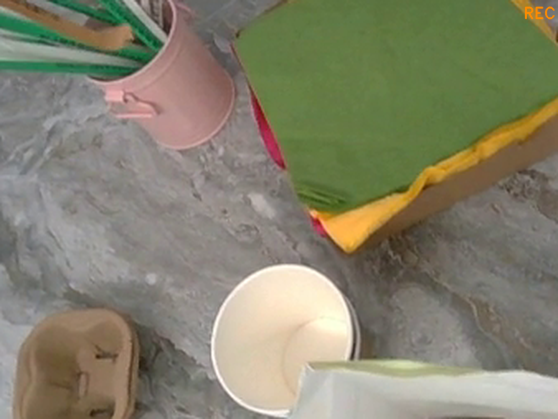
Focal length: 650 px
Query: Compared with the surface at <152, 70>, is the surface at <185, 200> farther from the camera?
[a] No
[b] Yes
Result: [b]
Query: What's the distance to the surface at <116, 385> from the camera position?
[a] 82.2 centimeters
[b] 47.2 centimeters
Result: [b]
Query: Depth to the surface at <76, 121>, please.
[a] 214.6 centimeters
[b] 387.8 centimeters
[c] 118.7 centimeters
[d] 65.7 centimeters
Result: [d]
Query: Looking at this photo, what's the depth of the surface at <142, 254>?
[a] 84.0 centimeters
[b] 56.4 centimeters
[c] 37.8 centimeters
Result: [b]
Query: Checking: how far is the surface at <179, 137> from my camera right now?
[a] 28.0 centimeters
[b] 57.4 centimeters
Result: [b]
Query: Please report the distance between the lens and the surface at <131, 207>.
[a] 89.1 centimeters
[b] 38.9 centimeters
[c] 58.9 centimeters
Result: [c]
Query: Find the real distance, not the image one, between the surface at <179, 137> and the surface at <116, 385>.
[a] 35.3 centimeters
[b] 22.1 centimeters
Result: [b]
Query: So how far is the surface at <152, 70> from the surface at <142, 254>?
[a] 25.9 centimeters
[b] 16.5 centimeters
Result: [b]
